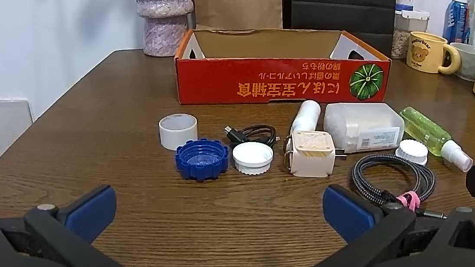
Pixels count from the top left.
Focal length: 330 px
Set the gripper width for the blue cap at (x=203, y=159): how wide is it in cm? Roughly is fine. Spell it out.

Five centimetres

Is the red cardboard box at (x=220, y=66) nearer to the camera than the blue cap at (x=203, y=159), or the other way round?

The blue cap

